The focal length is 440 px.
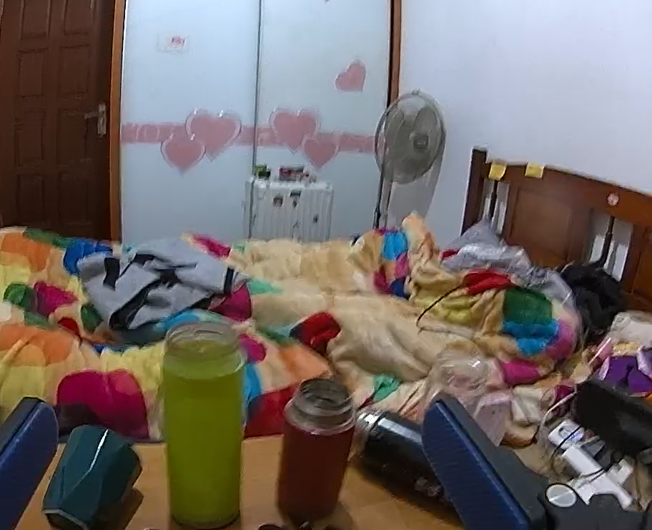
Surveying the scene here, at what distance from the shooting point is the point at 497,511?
0.259 ft

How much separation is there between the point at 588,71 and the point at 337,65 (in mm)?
1414

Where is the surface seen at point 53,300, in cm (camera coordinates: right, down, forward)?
(-62.6, 8.0, 87.8)

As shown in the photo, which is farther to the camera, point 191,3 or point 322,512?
point 191,3

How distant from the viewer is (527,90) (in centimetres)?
152.4

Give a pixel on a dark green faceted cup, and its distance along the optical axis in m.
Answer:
[91,483], 0.276 m

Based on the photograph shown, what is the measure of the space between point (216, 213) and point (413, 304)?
1.515 m

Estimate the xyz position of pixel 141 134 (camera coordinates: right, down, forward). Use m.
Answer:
(-0.910, -0.676, 2.021)

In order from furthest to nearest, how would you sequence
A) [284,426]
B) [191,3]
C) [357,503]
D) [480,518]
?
[191,3], [357,503], [284,426], [480,518]

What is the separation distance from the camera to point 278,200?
1915mm

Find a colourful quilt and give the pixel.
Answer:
(169, 315)

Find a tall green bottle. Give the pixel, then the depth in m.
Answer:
[203,426], 0.291 m

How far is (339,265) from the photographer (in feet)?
4.009

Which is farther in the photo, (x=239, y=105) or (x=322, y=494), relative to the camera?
(x=239, y=105)

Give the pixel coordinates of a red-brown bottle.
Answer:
(314, 462)

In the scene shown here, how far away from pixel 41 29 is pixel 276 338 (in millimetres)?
2647

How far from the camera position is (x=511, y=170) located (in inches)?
64.48

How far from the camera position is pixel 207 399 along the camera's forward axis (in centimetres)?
28.5

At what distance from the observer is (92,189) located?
98.45 inches

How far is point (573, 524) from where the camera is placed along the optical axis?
66 millimetres

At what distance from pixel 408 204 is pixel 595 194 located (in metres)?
1.232
